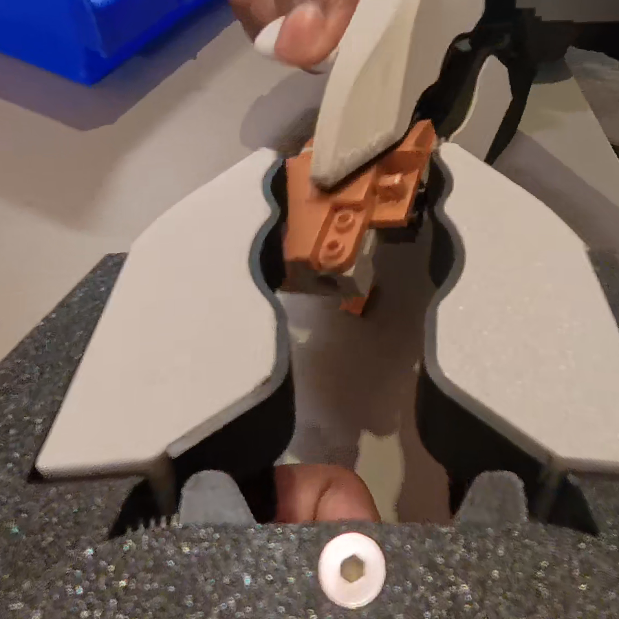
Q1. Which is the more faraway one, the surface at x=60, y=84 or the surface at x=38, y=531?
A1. Between the surface at x=60, y=84 and the surface at x=38, y=531, the more distant from the lens is the surface at x=60, y=84.

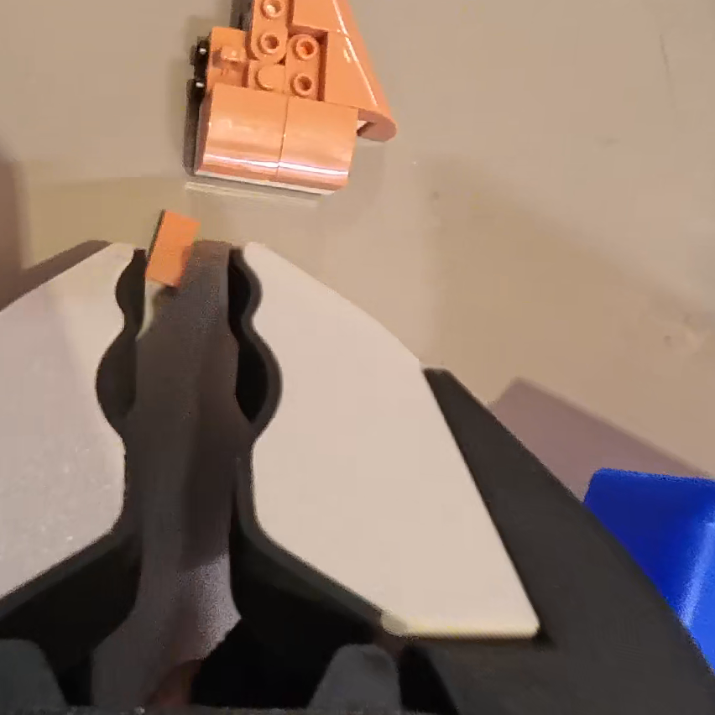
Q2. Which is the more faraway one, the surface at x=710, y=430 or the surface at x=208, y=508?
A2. Between the surface at x=710, y=430 and the surface at x=208, y=508, the more distant from the lens is the surface at x=710, y=430.

